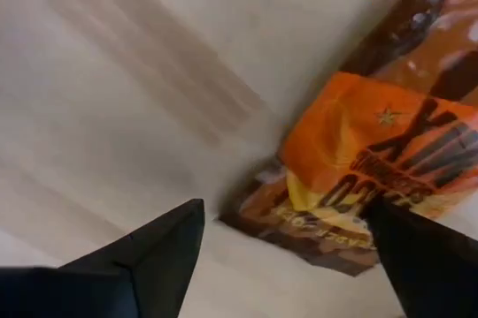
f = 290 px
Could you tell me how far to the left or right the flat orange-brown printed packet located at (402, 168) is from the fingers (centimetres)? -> right: 3.5
